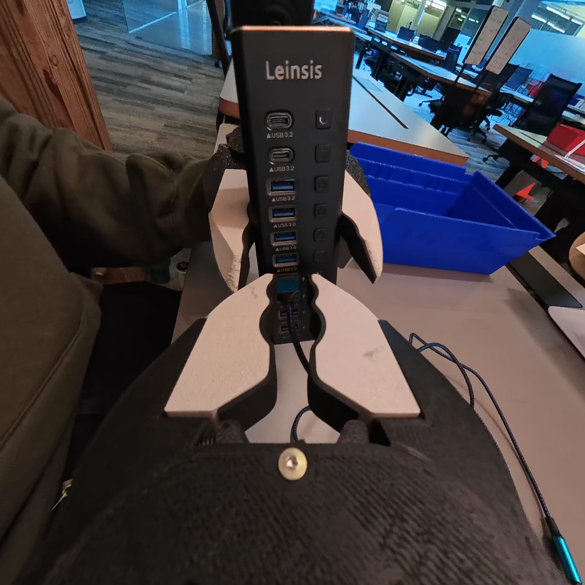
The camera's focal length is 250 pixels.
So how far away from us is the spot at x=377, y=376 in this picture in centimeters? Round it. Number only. 7
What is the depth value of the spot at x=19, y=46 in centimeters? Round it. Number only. 46
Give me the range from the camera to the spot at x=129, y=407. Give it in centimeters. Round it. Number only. 6
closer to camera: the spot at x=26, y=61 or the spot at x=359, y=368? spot at x=359, y=368
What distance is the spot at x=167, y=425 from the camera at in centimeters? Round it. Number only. 6
